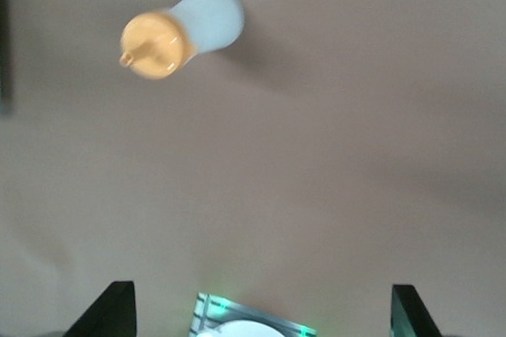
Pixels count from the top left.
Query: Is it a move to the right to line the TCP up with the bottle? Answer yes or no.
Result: no
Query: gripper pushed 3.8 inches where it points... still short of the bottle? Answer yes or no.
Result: yes
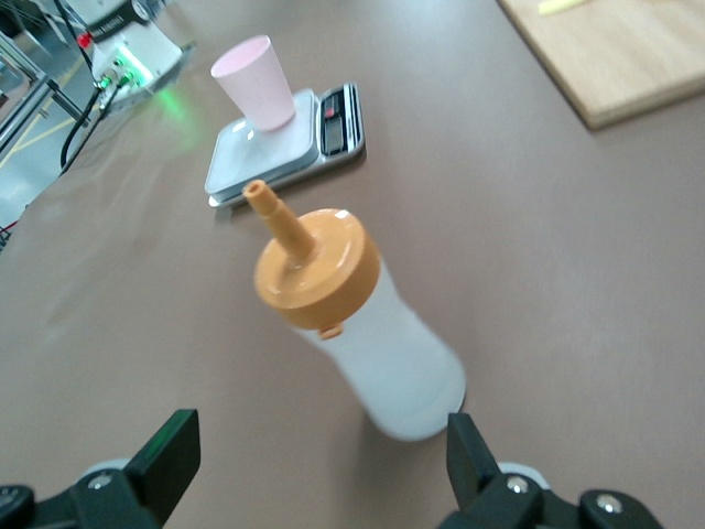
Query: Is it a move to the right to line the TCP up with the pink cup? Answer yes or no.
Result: no
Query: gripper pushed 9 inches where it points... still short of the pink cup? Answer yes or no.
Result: yes
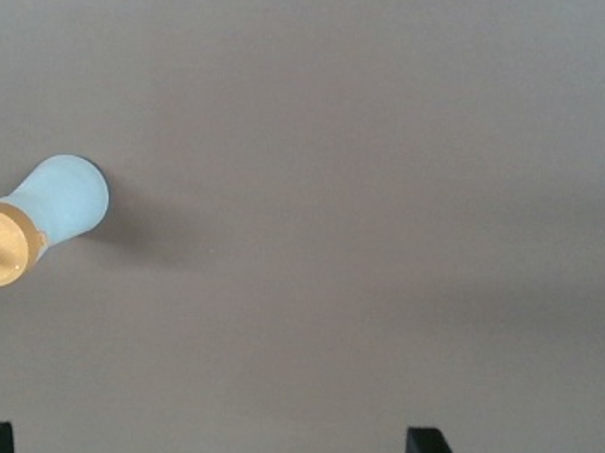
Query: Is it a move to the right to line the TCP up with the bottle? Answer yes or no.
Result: no
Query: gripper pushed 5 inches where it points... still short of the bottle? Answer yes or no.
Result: yes
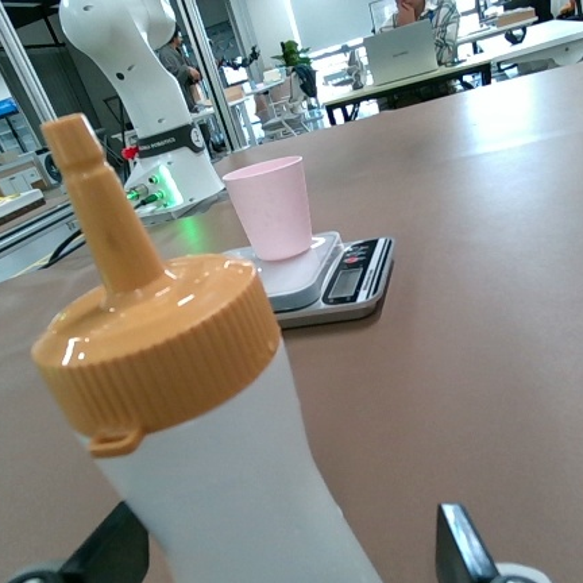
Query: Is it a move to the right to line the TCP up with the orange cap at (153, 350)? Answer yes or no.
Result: no
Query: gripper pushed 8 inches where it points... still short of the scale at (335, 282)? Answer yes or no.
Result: yes
